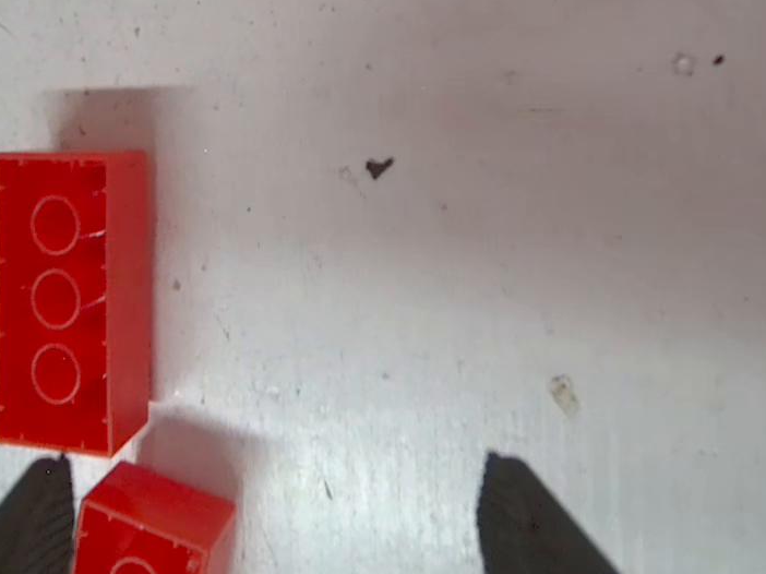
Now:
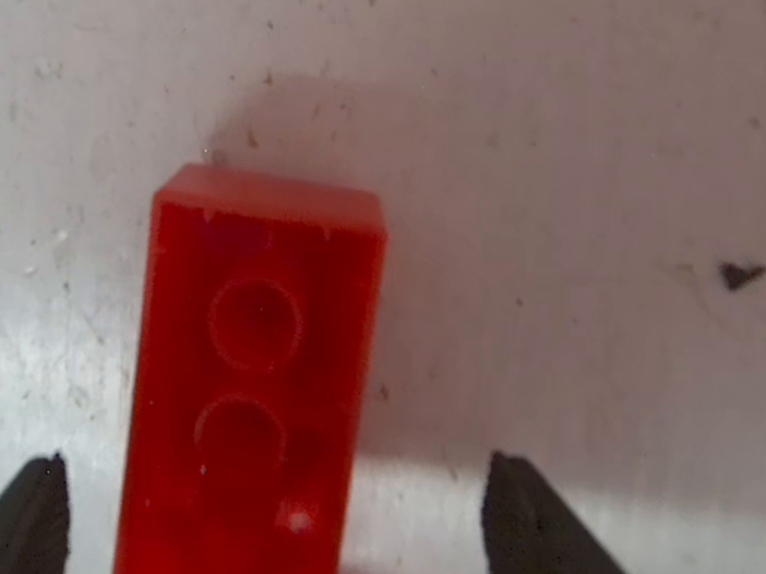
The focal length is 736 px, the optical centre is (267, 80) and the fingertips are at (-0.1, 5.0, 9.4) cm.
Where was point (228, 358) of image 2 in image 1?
[44, 248]
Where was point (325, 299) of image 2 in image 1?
[92, 204]
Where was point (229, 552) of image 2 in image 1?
[56, 371]
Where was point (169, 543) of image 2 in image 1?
[22, 368]
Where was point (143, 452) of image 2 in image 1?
[4, 313]
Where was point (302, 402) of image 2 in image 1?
[86, 269]
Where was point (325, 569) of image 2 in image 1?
[108, 373]
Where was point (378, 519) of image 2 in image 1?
[184, 373]
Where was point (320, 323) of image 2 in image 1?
[90, 219]
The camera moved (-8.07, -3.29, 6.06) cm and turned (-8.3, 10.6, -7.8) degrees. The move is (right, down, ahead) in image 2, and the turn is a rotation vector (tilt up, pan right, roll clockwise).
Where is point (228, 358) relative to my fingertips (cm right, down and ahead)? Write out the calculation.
Same point in image 1: (44, 248)
Lens distortion: small
With the camera's turn undone = (44, 248) rotated by (8.3, -10.6, 7.8) degrees = (-124, 105)
Disparity in x = -124 − 228 = -352 px
Pixels from centre = -124 − 267 = -391 px
Depth = (focal length × move right − pixels from centre × move ahead) / disparity = (736 × (-8.07) − (-391) × 6.06) / (-352) = (-5939.52 − (-2369.46)) / (-352) = -3570.06 / (-352) = 10.1 cm
Right of the camera ≈ -0.5 cm
Down from the camera ≈ 3.6 cm
Offset = (right, down, depth) − fingertips = (-0.5, 3.6, 10.1) − (-0.1, 5.0, 9.4) = (-0.4, -1.4, 0.7) cm
Would closing now pinch that exact spot? maybe
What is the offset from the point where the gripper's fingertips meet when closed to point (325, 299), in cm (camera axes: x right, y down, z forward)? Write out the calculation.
Same point in image 1: (92, 204)
Lens distortion: small
With the camera's turn undone = (92, 204) rotated by (8.3, -10.6, 7.8) degrees = (-66, 65)
Disparity in x = -66 − 325 = -391 px
Pixels from centre = -66 − 267 = -333 px
Depth = (focal length × move right − pixels from centre × move ahead) / disparity = (736 × (-8.07) − (-333) × 6.06) / (-391) = (-5939.52 − (-2017.98)) / (-391) = -3921.54 / (-391) = 10.0 cm
Right of the camera ≈ 0.8 cm
Down from the camera ≈ 2.8 cm
Offset = (right, down, depth) − fingertips = (0.8, 2.8, 10.0) − (-0.1, 5.0, 9.4) = (0.9, -2.2, 0.6) cm
Would closing now pinch that exact spot? no
